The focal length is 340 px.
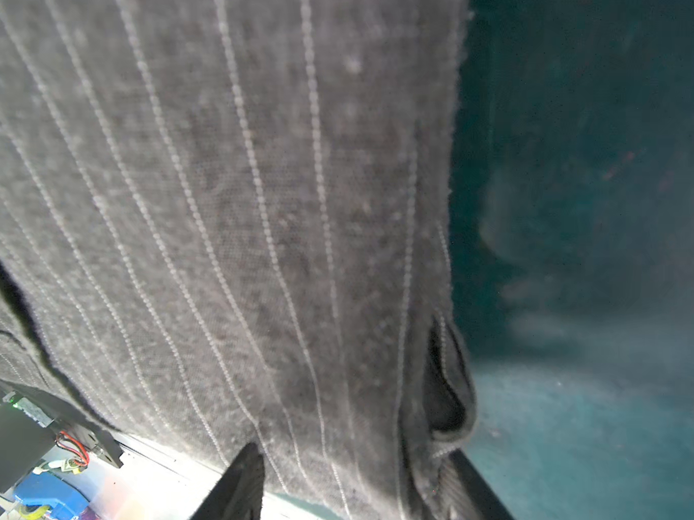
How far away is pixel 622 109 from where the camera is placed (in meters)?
0.06

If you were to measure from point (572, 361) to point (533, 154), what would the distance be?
55mm

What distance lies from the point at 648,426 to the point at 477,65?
0.10 meters

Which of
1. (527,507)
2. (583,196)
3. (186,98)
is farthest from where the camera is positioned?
(527,507)

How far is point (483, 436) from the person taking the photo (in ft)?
0.40

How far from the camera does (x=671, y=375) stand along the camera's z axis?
83 millimetres

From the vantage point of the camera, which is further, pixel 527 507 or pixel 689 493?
pixel 527 507

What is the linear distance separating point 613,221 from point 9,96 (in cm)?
11.6

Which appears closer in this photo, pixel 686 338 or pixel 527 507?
pixel 686 338

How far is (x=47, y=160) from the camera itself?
64mm

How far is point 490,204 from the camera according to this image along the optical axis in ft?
0.26

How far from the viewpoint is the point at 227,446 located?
137 millimetres

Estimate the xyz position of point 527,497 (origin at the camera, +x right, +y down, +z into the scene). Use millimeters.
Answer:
(68, 84, 128)

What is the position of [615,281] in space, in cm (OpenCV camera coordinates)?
(6.0, 0.5, 7.8)

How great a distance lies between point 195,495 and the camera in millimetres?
317

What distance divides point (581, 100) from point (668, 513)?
0.401ft

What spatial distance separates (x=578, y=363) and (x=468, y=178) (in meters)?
0.06

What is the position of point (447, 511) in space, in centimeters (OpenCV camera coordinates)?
(2.2, 5.1, 7.4)

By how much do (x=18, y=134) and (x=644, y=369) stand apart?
144mm

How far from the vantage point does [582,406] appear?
98 millimetres

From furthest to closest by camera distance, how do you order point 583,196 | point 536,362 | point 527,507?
1. point 527,507
2. point 536,362
3. point 583,196

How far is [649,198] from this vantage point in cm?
6.7

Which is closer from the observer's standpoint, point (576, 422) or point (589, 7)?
point (589, 7)
